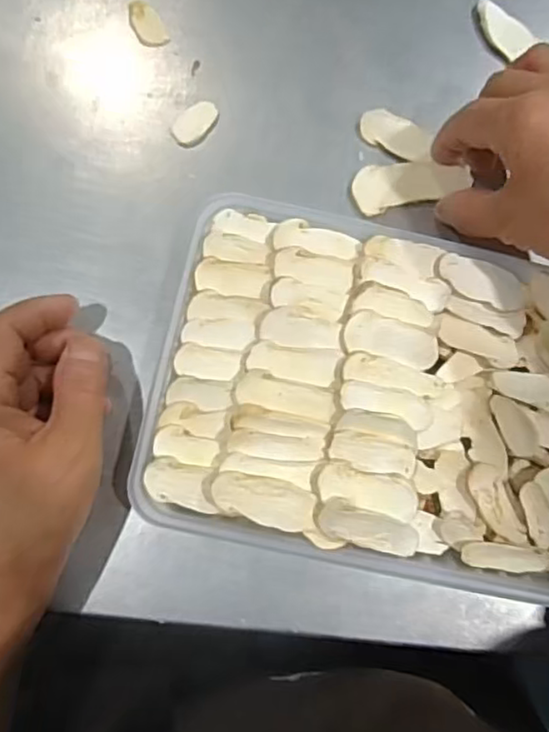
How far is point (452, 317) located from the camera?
319 millimetres

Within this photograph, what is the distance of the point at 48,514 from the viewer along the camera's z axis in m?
0.271

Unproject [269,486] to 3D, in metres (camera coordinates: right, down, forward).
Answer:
(-0.001, 0.054, 0.292)

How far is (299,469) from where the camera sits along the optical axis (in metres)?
0.302

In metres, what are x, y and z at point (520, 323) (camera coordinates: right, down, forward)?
(0.123, -0.021, 0.320)

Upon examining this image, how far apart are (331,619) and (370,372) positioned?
0.409 feet

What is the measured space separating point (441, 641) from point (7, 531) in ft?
0.685

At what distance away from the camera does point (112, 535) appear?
320 millimetres

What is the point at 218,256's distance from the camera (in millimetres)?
314

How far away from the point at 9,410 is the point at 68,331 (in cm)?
5.0

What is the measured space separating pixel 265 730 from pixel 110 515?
12.2 centimetres

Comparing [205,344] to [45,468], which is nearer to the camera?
[45,468]

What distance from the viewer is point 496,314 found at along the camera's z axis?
319 millimetres

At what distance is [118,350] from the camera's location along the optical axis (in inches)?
13.09

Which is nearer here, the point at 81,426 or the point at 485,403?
the point at 81,426

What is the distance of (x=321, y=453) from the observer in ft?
0.995

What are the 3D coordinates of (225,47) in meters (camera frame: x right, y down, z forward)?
(-0.029, -0.195, 0.408)

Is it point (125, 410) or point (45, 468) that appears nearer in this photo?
point (45, 468)

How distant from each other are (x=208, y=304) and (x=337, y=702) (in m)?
0.182

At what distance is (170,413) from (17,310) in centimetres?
7.9

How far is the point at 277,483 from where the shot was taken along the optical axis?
0.293 m
